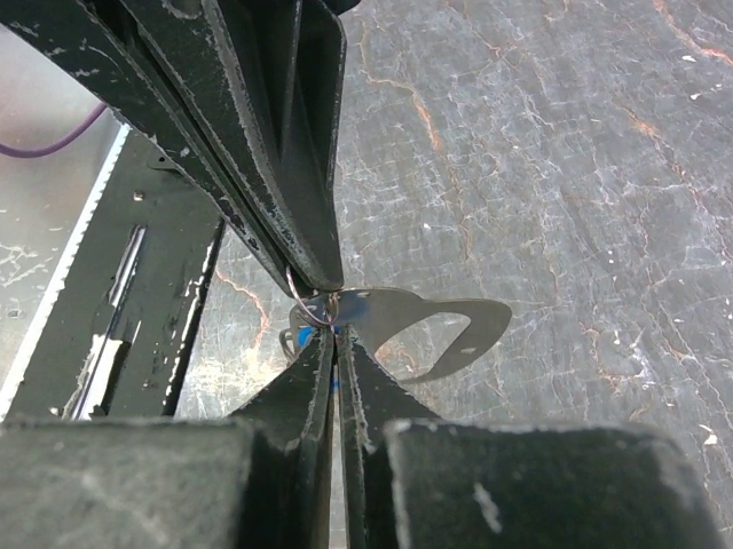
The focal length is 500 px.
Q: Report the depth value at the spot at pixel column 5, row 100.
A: Looks like 19.5 in.
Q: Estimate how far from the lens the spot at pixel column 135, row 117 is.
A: It's roughly 4.3 in from the lens.
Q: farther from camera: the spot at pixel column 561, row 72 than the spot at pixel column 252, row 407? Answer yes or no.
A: Yes
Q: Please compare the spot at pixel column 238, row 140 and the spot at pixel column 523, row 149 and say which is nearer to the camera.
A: The spot at pixel column 238, row 140 is nearer the lens.
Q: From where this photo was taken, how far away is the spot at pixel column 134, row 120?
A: Its depth is about 4.3 in.
